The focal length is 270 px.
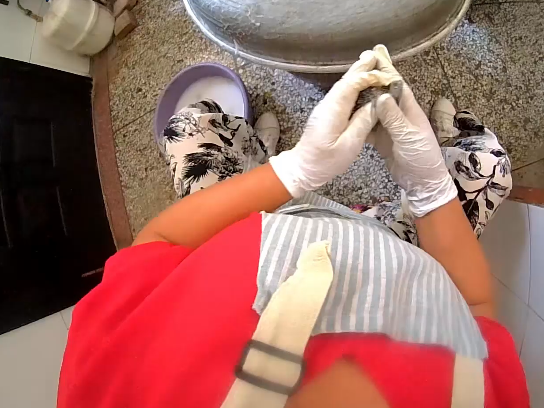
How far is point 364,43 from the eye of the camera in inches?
11.36

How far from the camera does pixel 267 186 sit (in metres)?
0.28

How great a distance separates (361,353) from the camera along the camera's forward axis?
0.15 meters

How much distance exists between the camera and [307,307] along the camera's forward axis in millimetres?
157

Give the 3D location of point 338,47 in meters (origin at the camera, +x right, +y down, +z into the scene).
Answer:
(0.087, -0.202, 0.303)

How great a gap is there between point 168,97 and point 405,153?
2.683ft

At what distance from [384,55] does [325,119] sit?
107 millimetres

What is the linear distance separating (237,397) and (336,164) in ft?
0.72

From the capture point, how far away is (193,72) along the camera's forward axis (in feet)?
2.53

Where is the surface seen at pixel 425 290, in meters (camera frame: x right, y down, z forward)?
(0.126, 0.074, 0.192)

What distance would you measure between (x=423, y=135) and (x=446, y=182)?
0.193ft

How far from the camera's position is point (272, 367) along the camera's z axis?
132 mm

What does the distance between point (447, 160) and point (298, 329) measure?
0.36 metres

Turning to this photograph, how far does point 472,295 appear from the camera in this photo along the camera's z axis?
24.9 cm

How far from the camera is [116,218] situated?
1.13 metres

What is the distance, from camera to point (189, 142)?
0.44m

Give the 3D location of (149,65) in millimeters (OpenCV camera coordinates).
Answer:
(-545, -597, 994)

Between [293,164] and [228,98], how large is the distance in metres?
0.65
